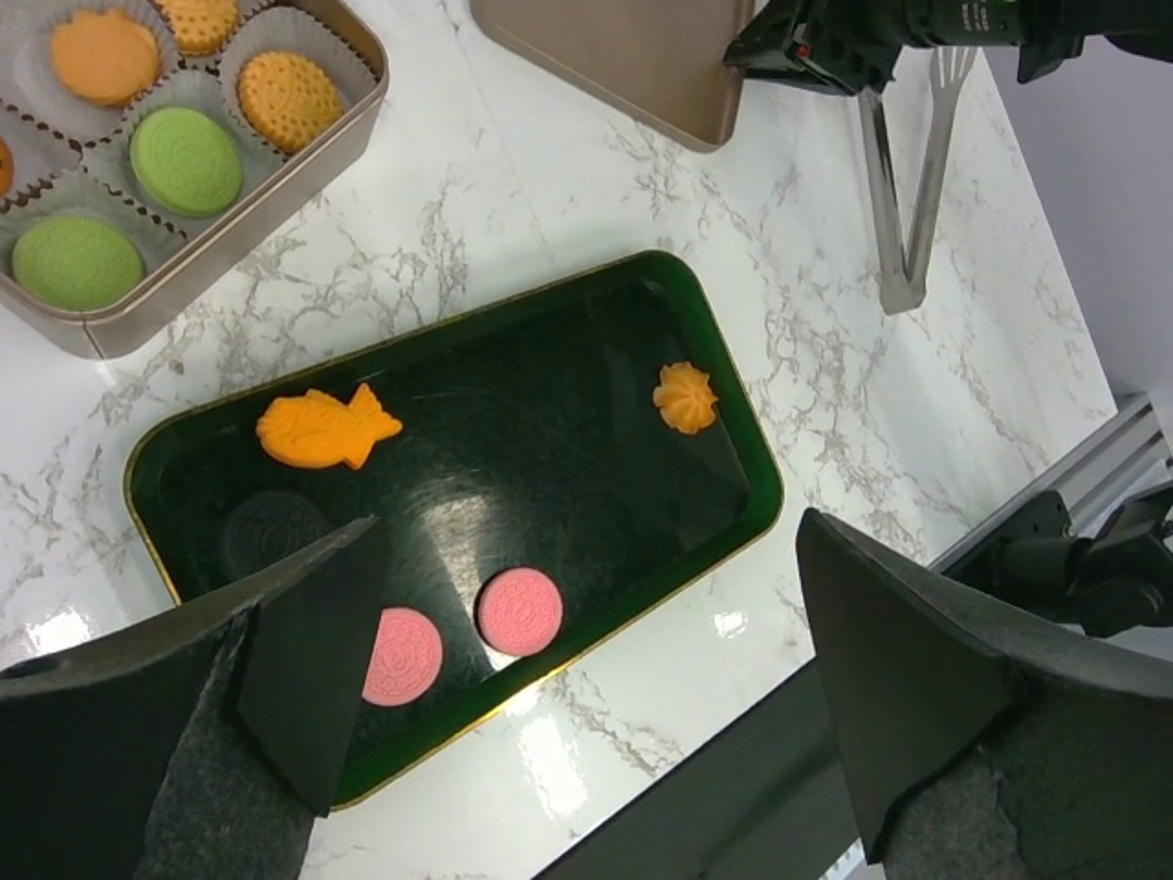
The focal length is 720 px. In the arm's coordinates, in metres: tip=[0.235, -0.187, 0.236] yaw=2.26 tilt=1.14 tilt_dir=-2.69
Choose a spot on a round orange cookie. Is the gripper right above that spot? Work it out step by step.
Round orange cookie: at (103, 54)
Where the gripper would land: (386, 567)
Error right in the picture ≈ -0.135 m
Error up in the picture ≈ 0.212 m
Picture right, in the arm's axes = (cos(yaw), sin(yaw)) = (cos(2.26), sin(2.26)) = (-0.636, 0.772)
Picture up, in the arm's axes = (-sin(yaw), cos(yaw)) = (-0.772, -0.636)
Move = error right × picture right + error up × picture up = -0.135 × (-0.636, 0.772) + 0.212 × (-0.772, -0.636) = (-0.078, -0.239) m
Goal = tip + move = (0.235, -0.187) + (-0.078, -0.239) = (0.157, -0.426) m
Length of the move = √((-0.078)² + (-0.239)²) = 0.251 m
Lined up (within 0.02 m)? 0.251 ≥ 0.02, so no
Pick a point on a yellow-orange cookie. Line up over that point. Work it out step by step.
Yellow-orange cookie: at (290, 101)
Where the gripper would land: (386, 567)
Error right in the picture ≈ -0.061 m
Error up in the picture ≈ 0.215 m
Picture right, in the arm's axes = (cos(yaw), sin(yaw)) = (cos(2.26), sin(2.26)) = (-0.636, 0.772)
Picture up, in the arm's axes = (-sin(yaw), cos(yaw)) = (-0.772, -0.636)
Move = error right × picture right + error up × picture up = -0.061 × (-0.636, 0.772) + 0.215 × (-0.772, -0.636) = (-0.127, -0.184) m
Goal = tip + move = (0.235, -0.187) + (-0.127, -0.184) = (0.108, -0.371) m
Length of the move = √((-0.127)² + (-0.184)²) = 0.224 m
Lined up to begin with (within 0.02 m)? 0.224 ≥ 0.02, so no
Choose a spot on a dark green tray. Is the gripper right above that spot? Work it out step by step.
Dark green tray: at (536, 457)
Where the gripper would land: (386, 567)
Error right in the picture ≈ 0.075 m
Error up in the picture ≈ 0.060 m
Picture right, in the arm's axes = (cos(yaw), sin(yaw)) = (cos(2.26), sin(2.26)) = (-0.636, 0.772)
Picture up, in the arm's axes = (-sin(yaw), cos(yaw)) = (-0.772, -0.636)
Move = error right × picture right + error up × picture up = 0.075 × (-0.636, 0.772) + 0.060 × (-0.772, -0.636) = (-0.094, 0.020) m
Goal = tip + move = (0.235, -0.187) + (-0.094, 0.020) = (0.141, -0.167) m
Length of the move = √((-0.094)² + 0.020²) = 0.096 m
Lined up (within 0.02 m)? 0.096 ≥ 0.02, so no
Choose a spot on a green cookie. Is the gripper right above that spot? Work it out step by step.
Green cookie: at (186, 160)
Where the gripper would land: (386, 567)
Error right in the picture ≈ -0.101 m
Error up in the picture ≈ 0.174 m
Picture right, in the arm's axes = (cos(yaw), sin(yaw)) = (cos(2.26), sin(2.26)) = (-0.636, 0.772)
Picture up, in the arm's axes = (-sin(yaw), cos(yaw)) = (-0.772, -0.636)
Move = error right × picture right + error up × picture up = -0.101 × (-0.636, 0.772) + 0.174 × (-0.772, -0.636) = (-0.070, -0.189) m
Goal = tip + move = (0.235, -0.187) + (-0.070, -0.189) = (0.165, -0.376) m
Length of the move = √((-0.070)² + (-0.189)²) = 0.202 m
Lined up (within 0.02 m)? 0.202 ≥ 0.02, so no
